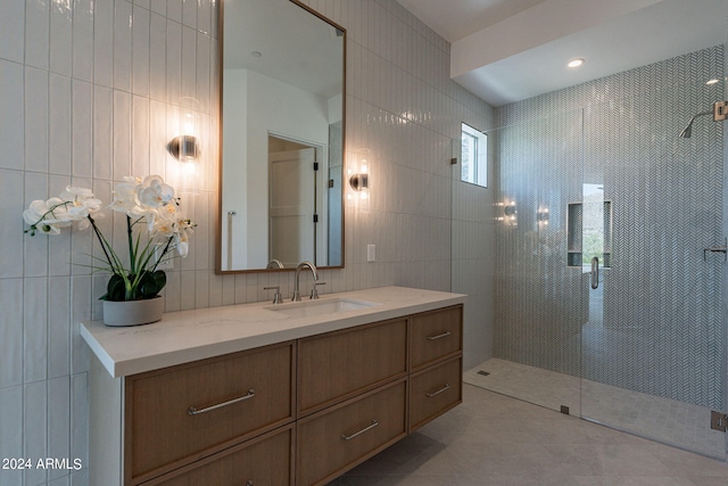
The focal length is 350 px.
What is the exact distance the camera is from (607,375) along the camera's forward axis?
2697 mm

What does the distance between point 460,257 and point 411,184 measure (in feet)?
2.87

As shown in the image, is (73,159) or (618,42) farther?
(618,42)

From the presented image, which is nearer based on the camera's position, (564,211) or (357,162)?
(357,162)

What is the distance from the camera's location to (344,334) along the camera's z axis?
145 cm

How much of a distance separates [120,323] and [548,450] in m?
2.25

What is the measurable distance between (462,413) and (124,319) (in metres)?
2.18

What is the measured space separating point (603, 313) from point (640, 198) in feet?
2.89

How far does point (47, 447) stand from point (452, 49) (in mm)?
3559

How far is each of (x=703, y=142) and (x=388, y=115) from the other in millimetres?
2032

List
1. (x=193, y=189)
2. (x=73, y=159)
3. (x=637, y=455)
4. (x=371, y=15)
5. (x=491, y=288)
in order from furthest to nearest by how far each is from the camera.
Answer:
(x=491, y=288) → (x=371, y=15) → (x=637, y=455) → (x=193, y=189) → (x=73, y=159)

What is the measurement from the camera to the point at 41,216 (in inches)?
44.3

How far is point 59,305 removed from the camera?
4.04 feet

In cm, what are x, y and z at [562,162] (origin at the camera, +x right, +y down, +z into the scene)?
(154, -63, 274)

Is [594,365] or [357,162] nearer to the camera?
[357,162]

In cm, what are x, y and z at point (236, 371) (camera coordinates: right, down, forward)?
(-40, 41, 112)

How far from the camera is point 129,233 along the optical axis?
130 cm

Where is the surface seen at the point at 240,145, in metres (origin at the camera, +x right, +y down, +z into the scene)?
(-0.59, -0.47, 1.70)

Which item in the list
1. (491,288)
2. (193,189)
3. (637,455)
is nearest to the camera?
(193,189)

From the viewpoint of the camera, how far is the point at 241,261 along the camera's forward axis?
170 centimetres

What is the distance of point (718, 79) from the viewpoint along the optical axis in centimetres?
239

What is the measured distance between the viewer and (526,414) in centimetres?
247

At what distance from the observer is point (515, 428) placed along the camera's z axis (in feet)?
7.47
